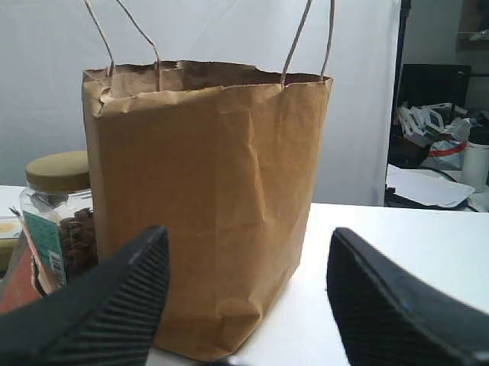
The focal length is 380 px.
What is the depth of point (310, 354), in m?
0.369
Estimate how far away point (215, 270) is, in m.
0.323
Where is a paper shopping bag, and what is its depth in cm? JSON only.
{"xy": [207, 198], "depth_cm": 29.6}
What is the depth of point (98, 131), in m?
0.282
